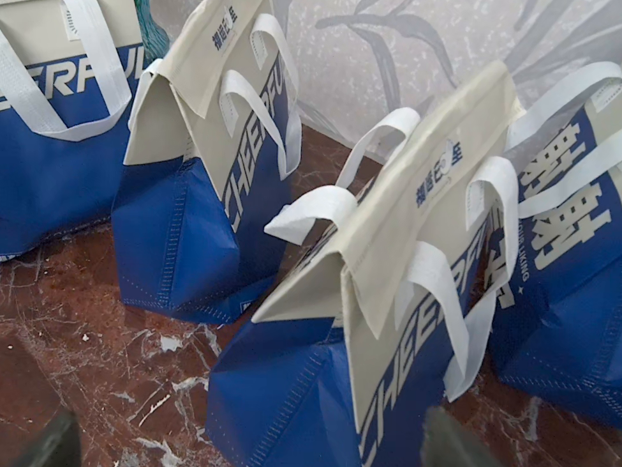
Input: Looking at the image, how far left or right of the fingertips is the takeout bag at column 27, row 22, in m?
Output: left by 0.184 metres
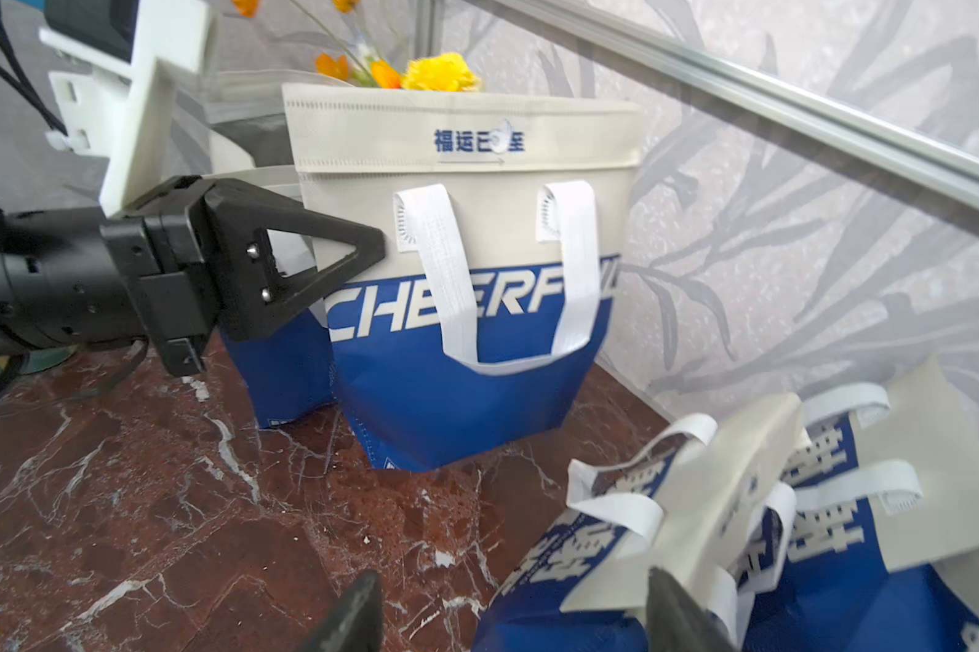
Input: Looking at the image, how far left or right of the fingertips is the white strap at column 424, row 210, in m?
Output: left by 0.049 metres
